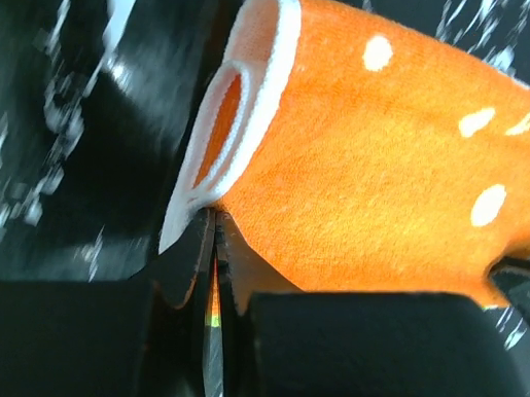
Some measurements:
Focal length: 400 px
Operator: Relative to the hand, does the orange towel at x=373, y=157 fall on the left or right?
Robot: right
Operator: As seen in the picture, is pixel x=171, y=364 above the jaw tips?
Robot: no
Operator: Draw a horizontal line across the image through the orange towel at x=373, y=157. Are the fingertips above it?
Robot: no
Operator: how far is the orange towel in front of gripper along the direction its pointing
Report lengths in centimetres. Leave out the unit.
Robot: 2.8
